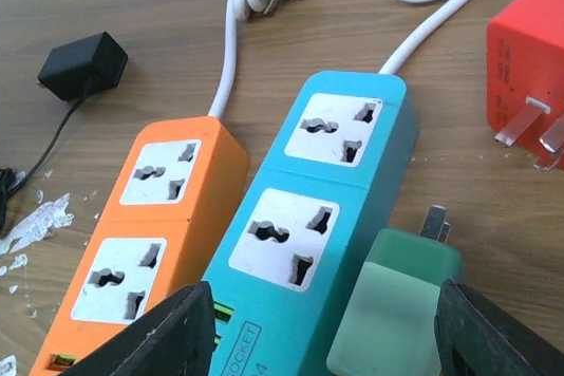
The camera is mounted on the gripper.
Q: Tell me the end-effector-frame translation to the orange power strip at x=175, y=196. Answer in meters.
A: left 0.066, down 0.021, forward 0.086
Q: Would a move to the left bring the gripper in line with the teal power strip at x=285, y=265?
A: yep
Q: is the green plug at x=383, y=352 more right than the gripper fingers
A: yep
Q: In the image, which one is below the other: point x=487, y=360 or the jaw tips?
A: point x=487, y=360
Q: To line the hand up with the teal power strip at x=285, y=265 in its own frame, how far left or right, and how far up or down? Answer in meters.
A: left 0.014, down 0.022
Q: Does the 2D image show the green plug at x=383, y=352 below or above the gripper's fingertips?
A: below
